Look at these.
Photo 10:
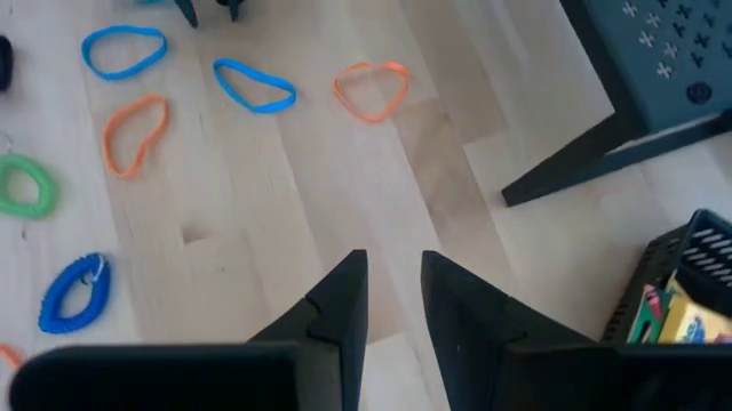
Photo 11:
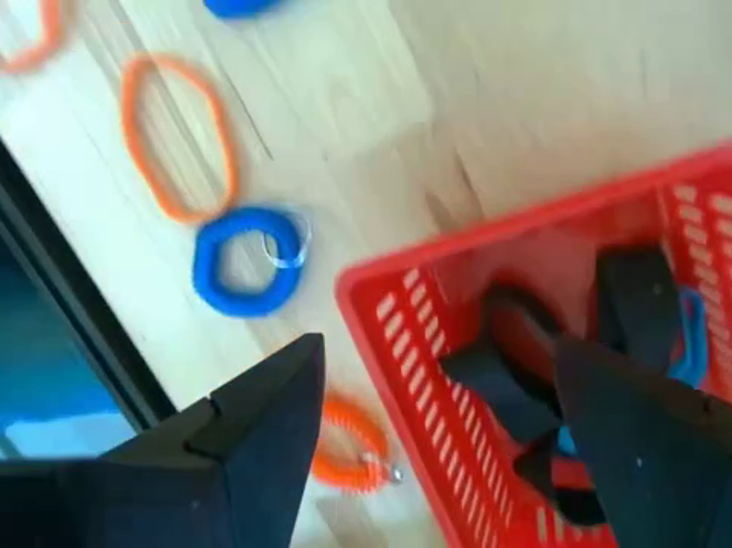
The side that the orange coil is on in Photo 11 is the left.
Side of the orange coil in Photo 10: left.
